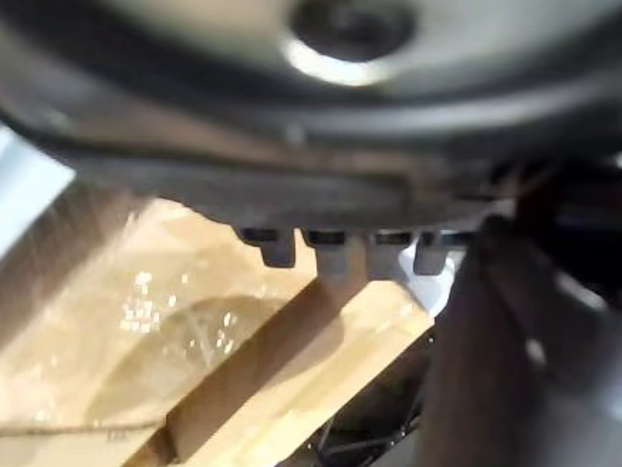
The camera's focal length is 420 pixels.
Q1. Please tell me whether the spot at (513, 206) or the spot at (57, 325) is farther from the camera.
A1. the spot at (57, 325)

Q2. which of the spot at (484, 304) and the spot at (320, 223) does the camera see from farther away
A2. the spot at (320, 223)

Q3. I'm trying to figure out if the spot at (342, 48) or the spot at (377, 239) is closer to the camera. Which?
A3. the spot at (342, 48)

